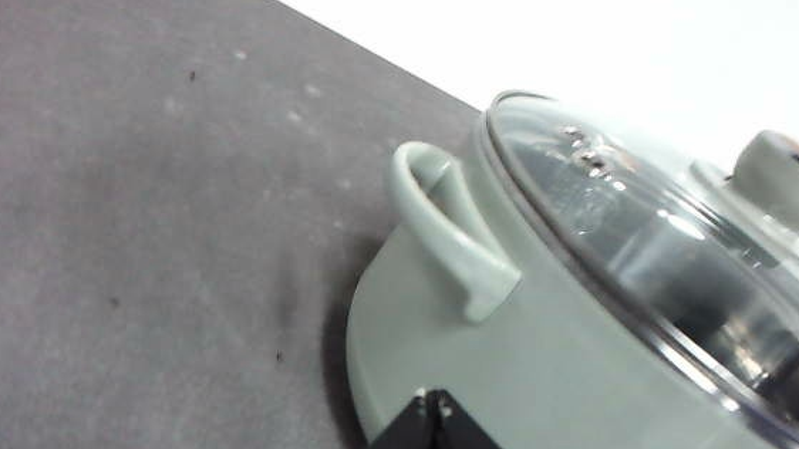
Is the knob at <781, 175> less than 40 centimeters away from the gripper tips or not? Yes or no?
Yes
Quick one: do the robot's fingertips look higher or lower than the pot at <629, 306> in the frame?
Lower
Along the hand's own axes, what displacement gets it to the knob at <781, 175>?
13.7 centimeters to the right, 2.2 centimeters up and 14.0 centimeters forward
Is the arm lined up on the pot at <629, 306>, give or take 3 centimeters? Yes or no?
No
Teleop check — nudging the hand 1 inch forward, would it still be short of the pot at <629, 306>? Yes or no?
Yes
